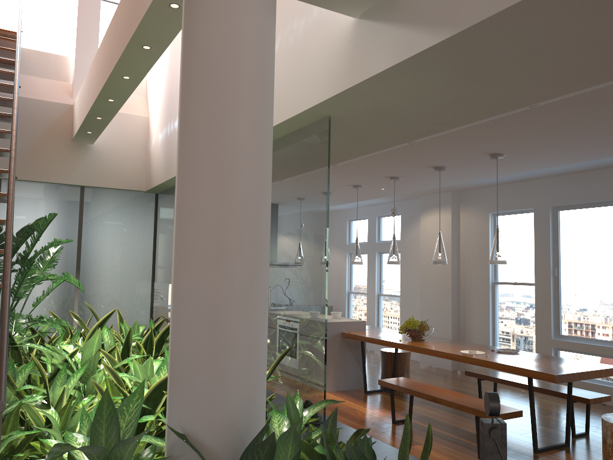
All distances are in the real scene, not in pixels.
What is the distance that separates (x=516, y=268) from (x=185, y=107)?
6.55 metres

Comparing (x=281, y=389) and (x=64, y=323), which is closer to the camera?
(x=281, y=389)

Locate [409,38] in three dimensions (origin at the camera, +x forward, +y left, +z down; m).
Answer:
(2.05, -0.40, -0.74)

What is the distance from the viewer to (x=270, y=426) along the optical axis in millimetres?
2117

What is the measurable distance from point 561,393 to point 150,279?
168 inches

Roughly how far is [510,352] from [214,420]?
408 cm

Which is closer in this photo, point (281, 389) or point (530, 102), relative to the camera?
point (530, 102)

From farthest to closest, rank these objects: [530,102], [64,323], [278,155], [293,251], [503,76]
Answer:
[64,323] → [278,155] → [293,251] → [530,102] → [503,76]

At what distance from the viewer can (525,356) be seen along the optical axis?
4.88 metres

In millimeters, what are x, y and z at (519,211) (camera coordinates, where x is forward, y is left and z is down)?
(7269, -2914, -258)

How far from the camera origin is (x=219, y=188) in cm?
168

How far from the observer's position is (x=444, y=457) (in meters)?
4.17

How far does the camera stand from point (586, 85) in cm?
231

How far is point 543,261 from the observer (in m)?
6.84

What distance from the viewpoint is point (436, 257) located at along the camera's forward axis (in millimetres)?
5316

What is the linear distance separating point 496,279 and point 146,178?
4.98 metres

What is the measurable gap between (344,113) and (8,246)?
1.68 m

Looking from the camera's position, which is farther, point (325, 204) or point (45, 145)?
point (45, 145)

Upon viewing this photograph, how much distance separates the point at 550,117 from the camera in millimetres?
3635

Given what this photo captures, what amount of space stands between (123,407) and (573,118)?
3.37 m

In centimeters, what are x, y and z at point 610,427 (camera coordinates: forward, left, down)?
(381, -218, 142)

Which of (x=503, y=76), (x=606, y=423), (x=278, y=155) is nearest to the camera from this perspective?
(x=503, y=76)

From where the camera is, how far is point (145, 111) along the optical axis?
5.86 metres
